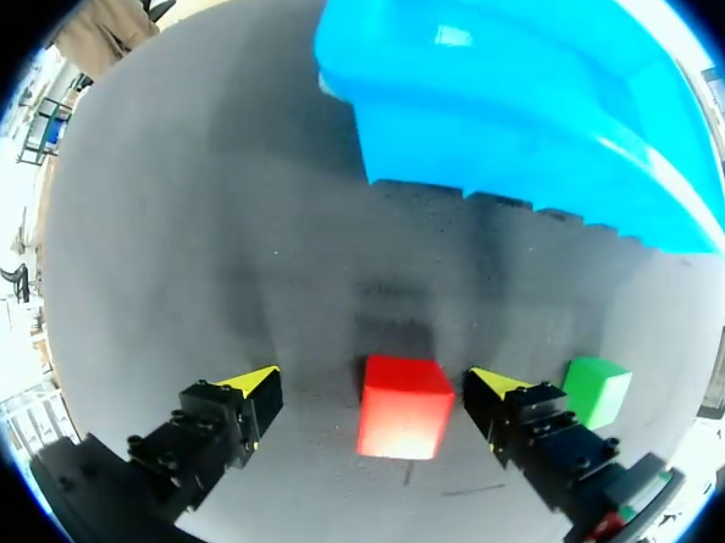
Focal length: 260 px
**Where along the depth axis is point <559, 349>, counting from the camera?
a: 16.2 centimeters
b: 9.3 centimeters**
b: 9.3 centimeters

**Report the depth value at the red cube at <403, 409>.
a: 1.5 centimeters
b: 15.5 centimeters
c: 7.1 centimeters
d: 3.2 centimeters**
c: 7.1 centimeters

**What's the depth to point <472, 449>?
a: 9.7 centimeters
b: 6.4 centimeters
c: 21.9 centimeters
d: 14.6 centimeters**
a: 9.7 centimeters

**Find the depth of point <449, 428>.
a: 9.7 centimeters
b: 5.3 centimeters
c: 2.9 centimeters**
a: 9.7 centimeters

**From this vantage point, how far off is point <485, 444>?
a: 4.7 centimeters
b: 9.6 centimeters
c: 3.3 centimeters
d: 6.7 centimeters**
b: 9.6 centimeters

**Point <590, 243> is how far from the camera?
a: 1.8 centimeters
b: 3.0 centimeters
c: 5.2 centimeters
d: 9.0 centimeters**
d: 9.0 centimeters

**What distance is there between point <449, 428> and the red cube at <403, 409>?
a: 1.1 centimeters
b: 4.8 centimeters
c: 2.3 centimeters
d: 0.6 centimeters**
b: 4.8 centimeters

**What's the camera's distance to point <322, 460>?
a: 16.6 centimeters
b: 10.0 centimeters**
b: 10.0 centimeters

